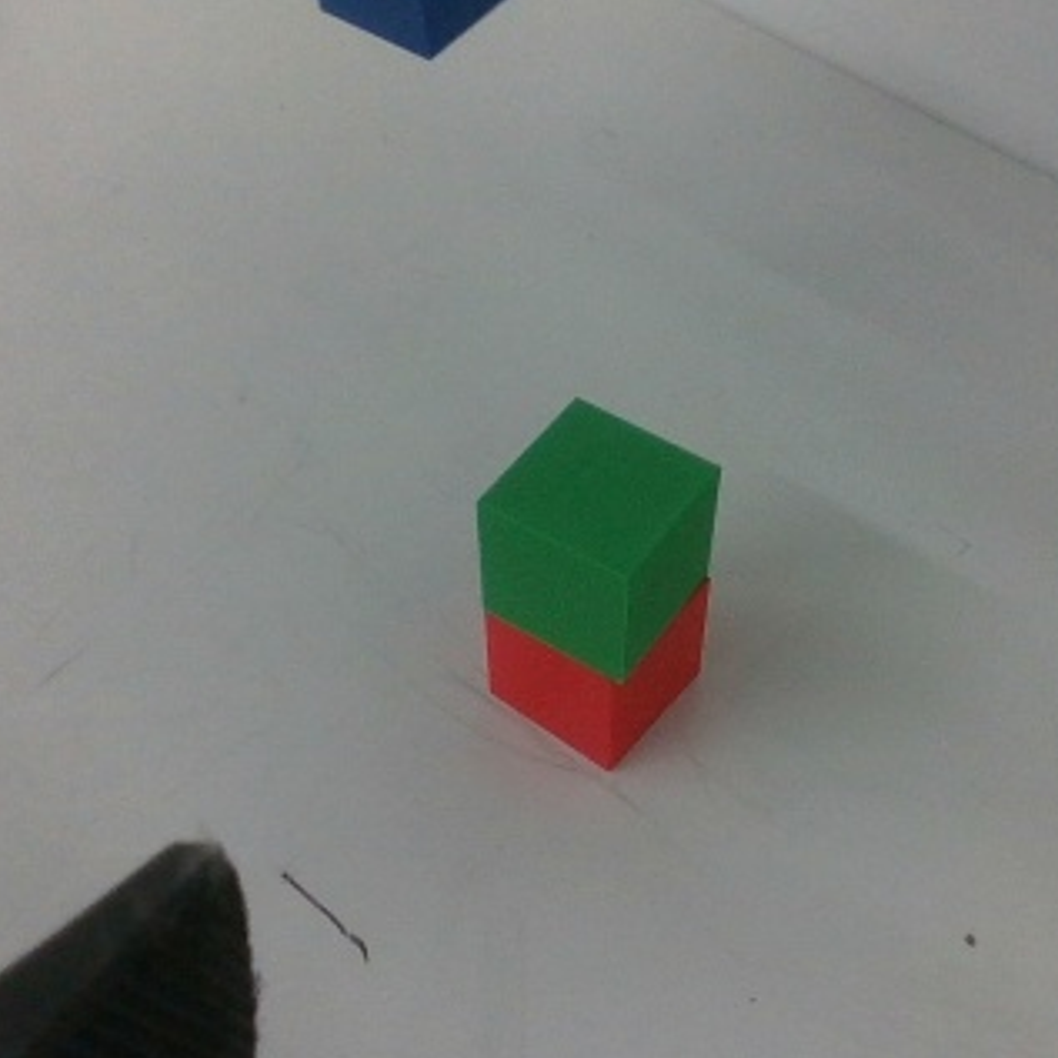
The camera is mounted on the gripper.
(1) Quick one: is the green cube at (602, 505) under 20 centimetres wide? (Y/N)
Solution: Y
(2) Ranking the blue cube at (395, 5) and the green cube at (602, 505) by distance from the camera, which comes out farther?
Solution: the blue cube
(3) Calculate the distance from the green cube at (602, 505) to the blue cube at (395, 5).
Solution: approximately 18.7 centimetres
